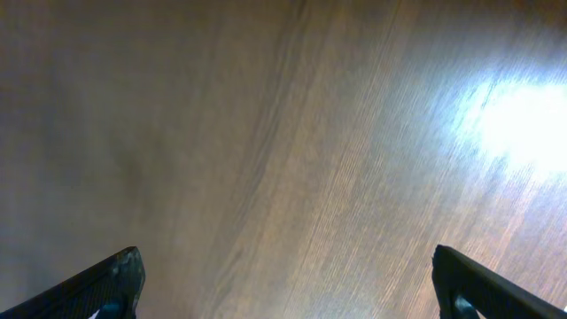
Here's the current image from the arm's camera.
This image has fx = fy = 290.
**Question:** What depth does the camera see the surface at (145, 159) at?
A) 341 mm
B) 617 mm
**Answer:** A

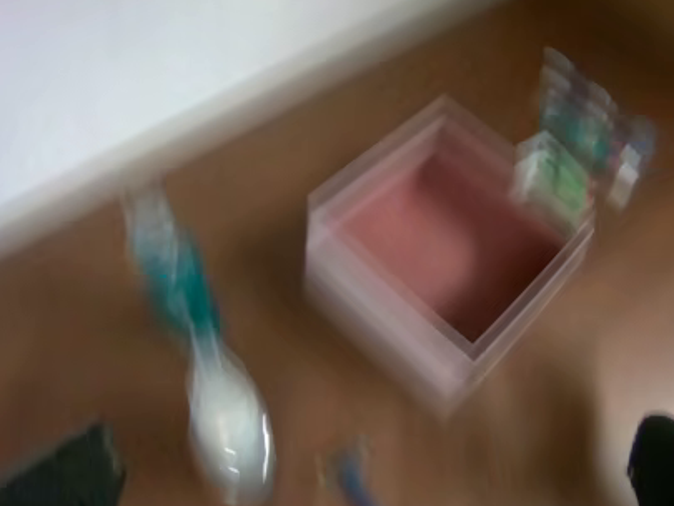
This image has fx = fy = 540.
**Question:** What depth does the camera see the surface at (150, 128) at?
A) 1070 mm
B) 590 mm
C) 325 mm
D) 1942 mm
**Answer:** B

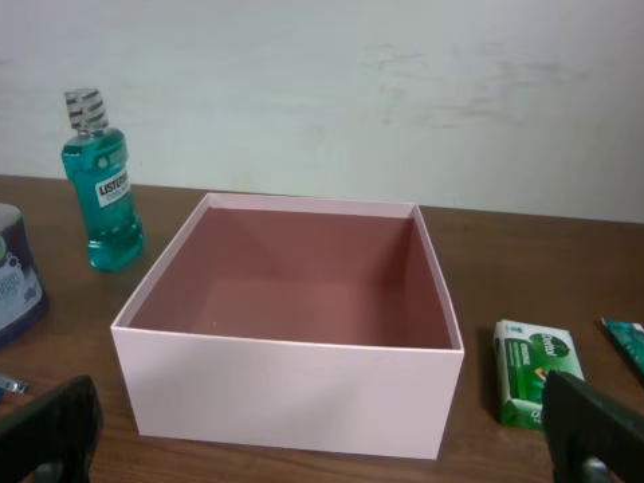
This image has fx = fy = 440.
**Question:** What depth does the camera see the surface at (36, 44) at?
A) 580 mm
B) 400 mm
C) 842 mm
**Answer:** A

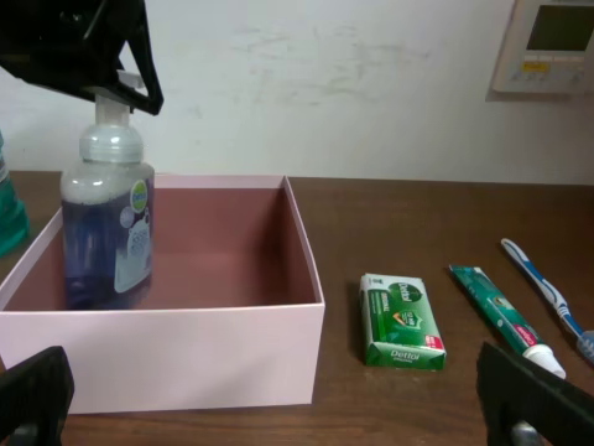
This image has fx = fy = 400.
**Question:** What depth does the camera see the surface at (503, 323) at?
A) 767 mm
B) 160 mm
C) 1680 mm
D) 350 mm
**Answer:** D

